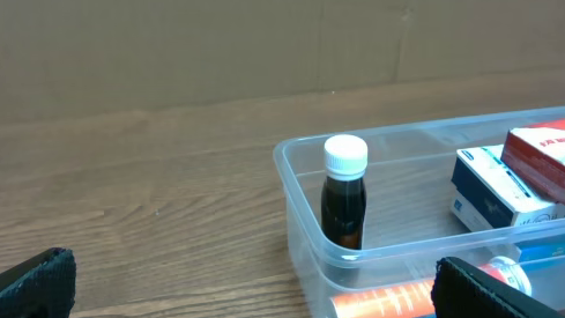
Input: How far across, left or right, is the red box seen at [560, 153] from the jaws in centimeters? Digits only. Use signs: + is right.
Output: 22.1
Input: Right or left: which way to slide the gripper toward the bottle seen at [346, 148]?
Output: right
Input: Please tell me the depth of the red box as seen from the camera. Measure in centimeters. Digits only.
Output: 26.6
